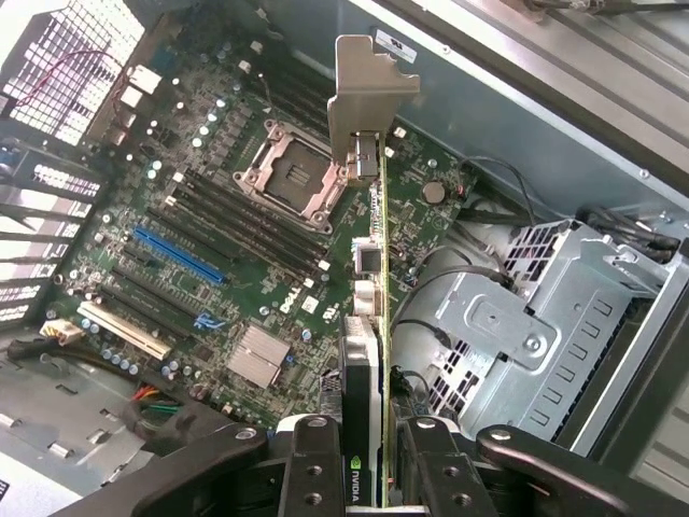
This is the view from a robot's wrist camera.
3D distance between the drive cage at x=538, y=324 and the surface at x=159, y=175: 34.1cm
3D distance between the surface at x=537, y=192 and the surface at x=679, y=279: 14.0cm
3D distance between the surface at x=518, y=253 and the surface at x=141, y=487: 36.5cm
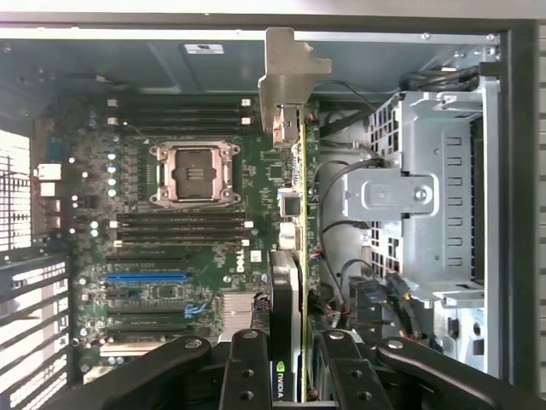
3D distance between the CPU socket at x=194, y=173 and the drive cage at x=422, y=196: 24.1cm
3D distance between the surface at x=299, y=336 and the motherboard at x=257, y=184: 26.9cm
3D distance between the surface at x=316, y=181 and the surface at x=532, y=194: 20.4cm
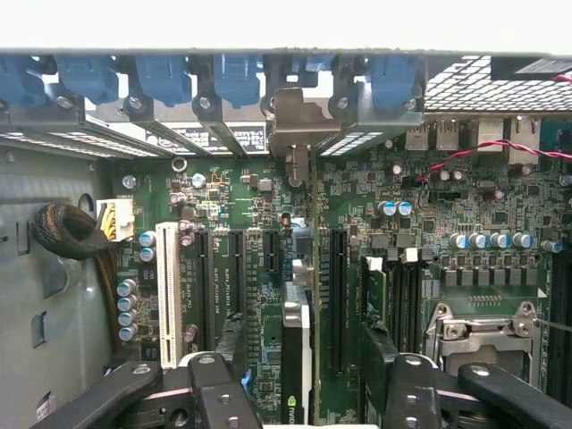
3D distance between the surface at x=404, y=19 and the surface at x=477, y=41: 1.4cm
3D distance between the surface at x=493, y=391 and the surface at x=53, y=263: 18.3cm
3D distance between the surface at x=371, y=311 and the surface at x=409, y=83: 14.6cm
